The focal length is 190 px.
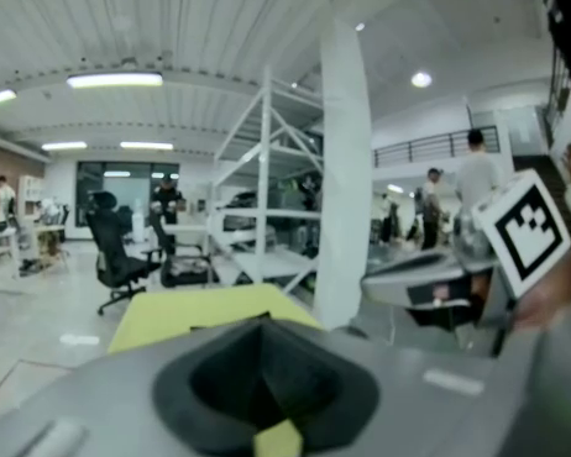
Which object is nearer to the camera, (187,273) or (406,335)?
(406,335)

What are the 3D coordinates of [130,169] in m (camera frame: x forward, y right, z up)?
(4.091, -4.375, 1.715)

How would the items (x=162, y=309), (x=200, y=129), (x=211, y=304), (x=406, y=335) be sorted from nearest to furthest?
(x=162, y=309), (x=211, y=304), (x=406, y=335), (x=200, y=129)

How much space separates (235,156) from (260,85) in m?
1.140

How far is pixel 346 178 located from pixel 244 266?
3.061 feet

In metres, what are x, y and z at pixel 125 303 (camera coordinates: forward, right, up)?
(1.476, -1.682, -0.821)

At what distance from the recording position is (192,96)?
244.6 centimetres

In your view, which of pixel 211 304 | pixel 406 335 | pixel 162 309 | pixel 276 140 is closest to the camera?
pixel 162 309

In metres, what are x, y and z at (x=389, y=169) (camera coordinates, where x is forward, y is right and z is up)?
(6.413, 3.887, 2.135)

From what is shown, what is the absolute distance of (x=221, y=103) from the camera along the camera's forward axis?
2747 mm

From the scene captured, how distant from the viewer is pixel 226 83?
2.102 metres

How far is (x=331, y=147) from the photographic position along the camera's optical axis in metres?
1.188

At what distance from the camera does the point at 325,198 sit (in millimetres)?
1254

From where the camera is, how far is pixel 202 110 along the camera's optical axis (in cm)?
292.5

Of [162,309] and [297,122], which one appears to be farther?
[297,122]

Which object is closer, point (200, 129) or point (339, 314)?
point (339, 314)

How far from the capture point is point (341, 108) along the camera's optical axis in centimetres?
109.5

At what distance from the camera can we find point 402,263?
215 millimetres

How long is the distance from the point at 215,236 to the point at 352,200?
2016 millimetres

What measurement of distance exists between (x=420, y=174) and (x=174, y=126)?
23.554 feet

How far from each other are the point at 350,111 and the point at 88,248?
18.271 feet

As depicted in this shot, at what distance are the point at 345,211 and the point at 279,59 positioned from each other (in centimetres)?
211.3

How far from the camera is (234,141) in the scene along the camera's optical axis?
202.3 cm
